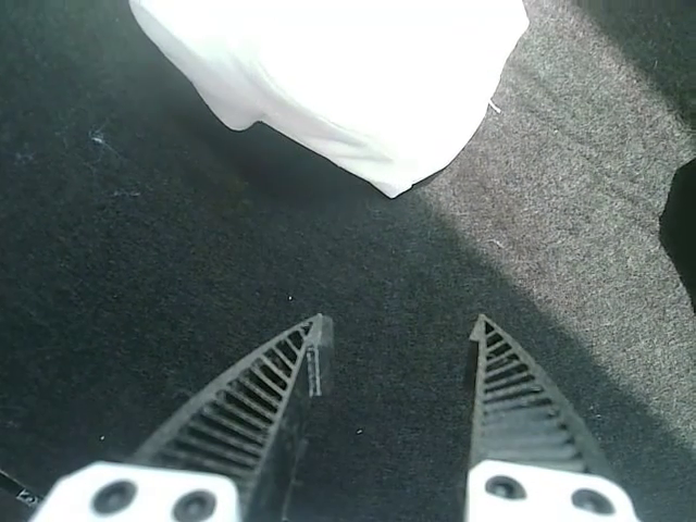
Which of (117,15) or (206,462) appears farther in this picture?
(117,15)

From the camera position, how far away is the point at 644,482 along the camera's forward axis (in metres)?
0.24

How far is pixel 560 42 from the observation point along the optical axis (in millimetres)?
202

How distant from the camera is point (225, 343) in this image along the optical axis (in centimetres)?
21.0

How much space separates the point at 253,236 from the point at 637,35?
17.9 cm

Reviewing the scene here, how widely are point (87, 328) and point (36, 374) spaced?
2.9cm

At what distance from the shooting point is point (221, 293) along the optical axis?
0.677 ft

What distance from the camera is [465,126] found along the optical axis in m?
0.20

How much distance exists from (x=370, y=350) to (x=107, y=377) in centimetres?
11.2

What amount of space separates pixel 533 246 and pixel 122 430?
7.61 inches

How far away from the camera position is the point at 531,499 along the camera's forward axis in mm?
73

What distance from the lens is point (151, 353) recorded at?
0.21 metres

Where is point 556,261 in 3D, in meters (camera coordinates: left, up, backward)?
(-0.093, -0.003, -0.217)

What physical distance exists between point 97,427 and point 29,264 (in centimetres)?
7.4

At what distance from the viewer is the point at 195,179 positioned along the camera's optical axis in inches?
7.85

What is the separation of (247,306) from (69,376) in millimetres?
79

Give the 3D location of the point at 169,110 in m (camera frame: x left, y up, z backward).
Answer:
(0.068, 0.057, -0.195)

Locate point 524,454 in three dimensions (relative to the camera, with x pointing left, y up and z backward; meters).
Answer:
(-0.031, -0.034, -0.084)

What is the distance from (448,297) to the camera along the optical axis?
0.21 m

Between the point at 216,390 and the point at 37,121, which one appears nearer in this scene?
the point at 216,390

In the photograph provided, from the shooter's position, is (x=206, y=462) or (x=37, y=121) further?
(x=37, y=121)
